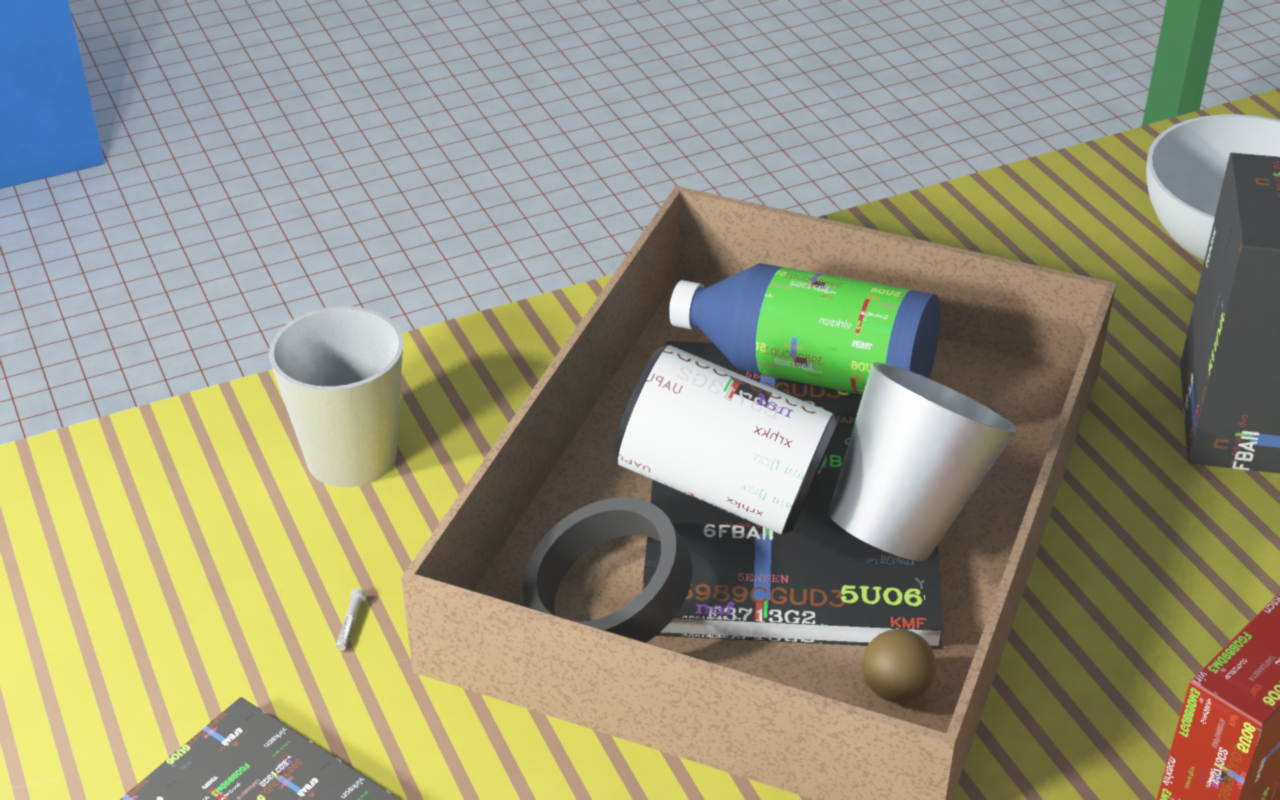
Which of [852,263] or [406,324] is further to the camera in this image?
[406,324]

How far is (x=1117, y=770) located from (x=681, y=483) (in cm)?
27.9

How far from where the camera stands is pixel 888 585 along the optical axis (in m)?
1.052

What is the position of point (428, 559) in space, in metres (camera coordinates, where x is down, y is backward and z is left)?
(0.086, -0.997, 0.114)

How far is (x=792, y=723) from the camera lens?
930mm

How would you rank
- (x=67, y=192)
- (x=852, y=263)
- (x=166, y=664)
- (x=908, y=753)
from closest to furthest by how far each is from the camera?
1. (x=908, y=753)
2. (x=166, y=664)
3. (x=852, y=263)
4. (x=67, y=192)

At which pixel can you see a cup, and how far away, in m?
(913,461), 1.009 m

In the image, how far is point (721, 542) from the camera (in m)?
1.079

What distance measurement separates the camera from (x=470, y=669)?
3.302 feet

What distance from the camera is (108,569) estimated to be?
1091 mm

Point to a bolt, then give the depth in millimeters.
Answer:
[350,617], 1051 millimeters

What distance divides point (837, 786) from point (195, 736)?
0.336 meters

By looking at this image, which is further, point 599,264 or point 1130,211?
point 599,264

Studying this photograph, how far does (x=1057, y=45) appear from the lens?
306.5 cm

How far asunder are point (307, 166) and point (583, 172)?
41.8cm

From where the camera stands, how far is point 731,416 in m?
1.018

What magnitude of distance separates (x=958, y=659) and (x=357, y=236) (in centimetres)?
177.0

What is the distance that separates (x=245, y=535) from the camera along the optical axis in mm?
1113

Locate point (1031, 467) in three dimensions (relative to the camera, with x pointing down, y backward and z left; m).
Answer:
(0.042, -1.151, -0.243)
